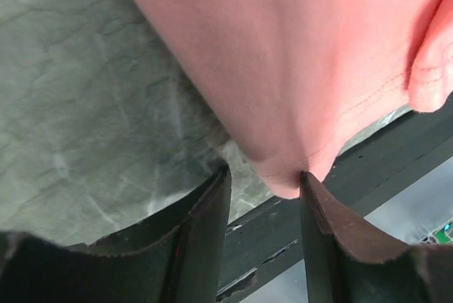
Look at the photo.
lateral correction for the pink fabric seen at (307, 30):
0.6 inches right
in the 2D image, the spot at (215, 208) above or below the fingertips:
below
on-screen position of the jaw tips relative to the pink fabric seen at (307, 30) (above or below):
below
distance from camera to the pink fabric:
4.0 inches
